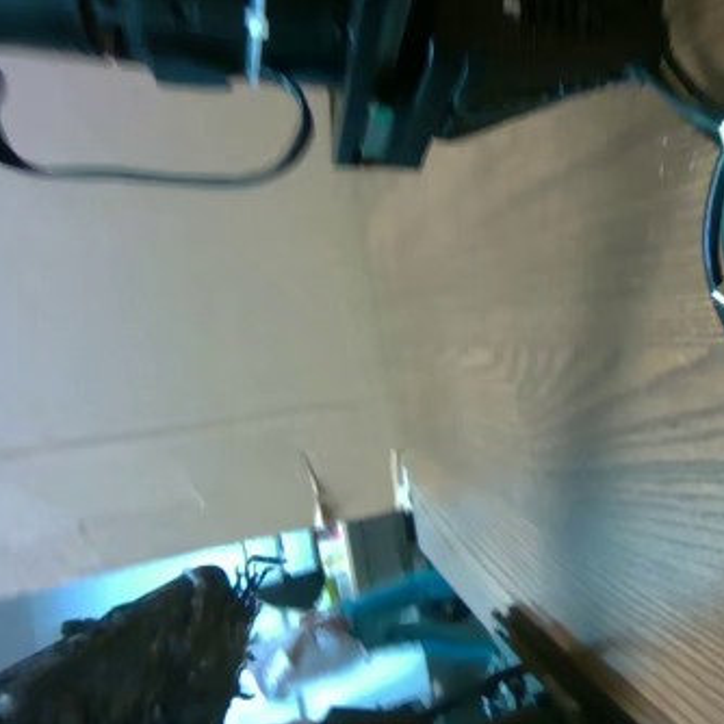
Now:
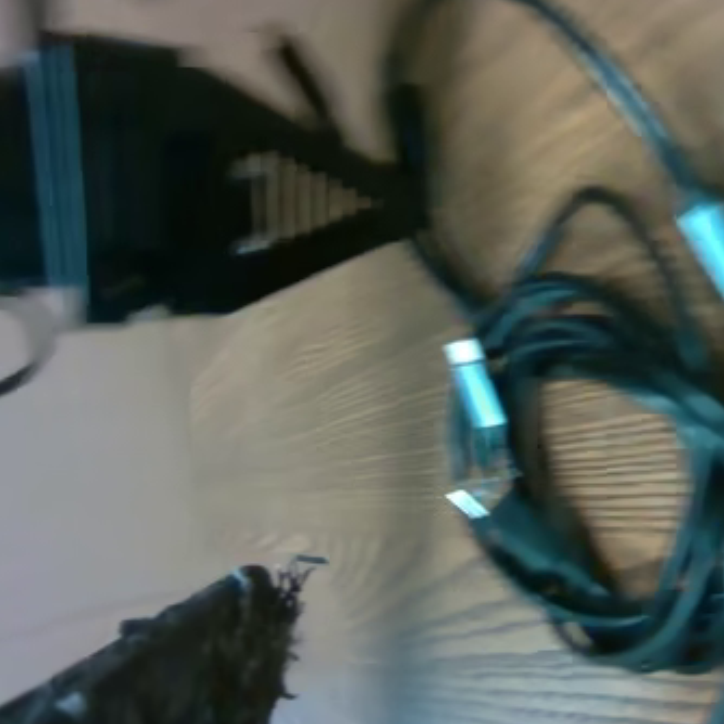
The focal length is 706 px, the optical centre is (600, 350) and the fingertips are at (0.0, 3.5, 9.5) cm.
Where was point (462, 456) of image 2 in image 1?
[714, 259]
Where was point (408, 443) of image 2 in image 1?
[613, 254]
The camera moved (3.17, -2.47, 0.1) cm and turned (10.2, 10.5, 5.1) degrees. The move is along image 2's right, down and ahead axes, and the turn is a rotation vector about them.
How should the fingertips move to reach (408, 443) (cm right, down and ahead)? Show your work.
Match in image 1: (613, 254)
Lens distortion: small
Corrected for the turn = (613, 254) rotated by (-10.2, -10.5, -5.1) degrees = (480, 385)
Parallax in x = 480 - 408 = 72 px
Pixels from centre = 480 - 600 = -120 px
Depth = (focal length * move right - pixels from centre * move ahead) / parallax = (706 * 3.17 - (-120) * 0.1) / 72 = (2238.02 - (-12)) / 72 = 2250.02 / 72 = 31.3 cm
Right of the camera = (x - centre x) * depth / focal length = (408 - 600) * 31.3 / 706 = -8.5 cm
Down from the camera = (y - centre y) * depth / focal length = (443 - 350) * 31.3 / 706 = 4.1 cm
Offset = (right, down, depth) - fingertips = (-8.5, 4.1, 31.3) - (0.0, 3.5, 9.5) = (-8.5, 0.6, 21.8) cm
Would closing now pinch that exact spot? no
